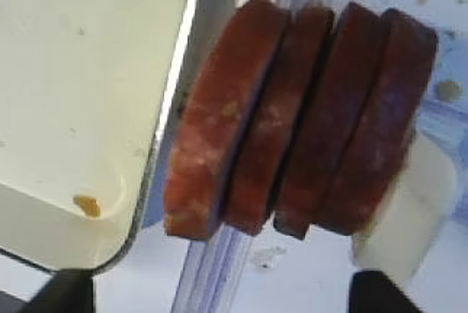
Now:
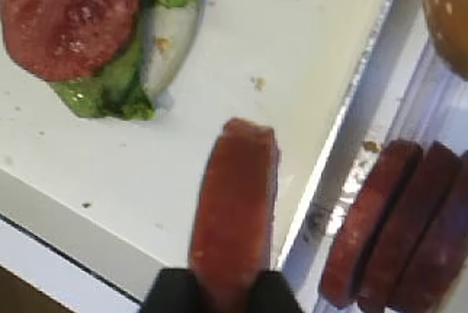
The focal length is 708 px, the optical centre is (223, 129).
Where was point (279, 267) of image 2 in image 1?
[149, 180]
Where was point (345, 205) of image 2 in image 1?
hidden
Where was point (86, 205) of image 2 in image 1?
out of view
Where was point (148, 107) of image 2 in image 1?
out of view
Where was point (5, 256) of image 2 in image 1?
out of view
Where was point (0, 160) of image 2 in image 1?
out of view
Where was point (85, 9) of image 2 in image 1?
out of view
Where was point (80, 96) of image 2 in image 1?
out of view
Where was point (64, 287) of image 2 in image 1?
out of view
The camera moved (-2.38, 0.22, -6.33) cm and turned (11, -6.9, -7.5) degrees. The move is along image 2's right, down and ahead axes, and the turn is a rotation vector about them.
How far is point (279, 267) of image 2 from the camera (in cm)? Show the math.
Match in image 1: (149, 180)
Lens distortion: small
With the camera's turn undone = (149, 180) rotated by (-11, 6.9, 7.5) degrees = (218, 314)
Parallax in x = 218 - 279 = -61 px
Pixels from centre = 218 - 223 = -5 px
Depth = (focal length × move right - pixels from centre × move ahead) / parallax = (708 × (-2.38) - (-5) × (-6.33)) / (-61) = (-1685.04 - 31.65) / (-61) = -1716.69 / (-61) = 28.1 cm
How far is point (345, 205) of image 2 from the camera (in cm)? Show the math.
Match in image 1: hidden, so can't triangulate
Depth ≈ 29.3 cm
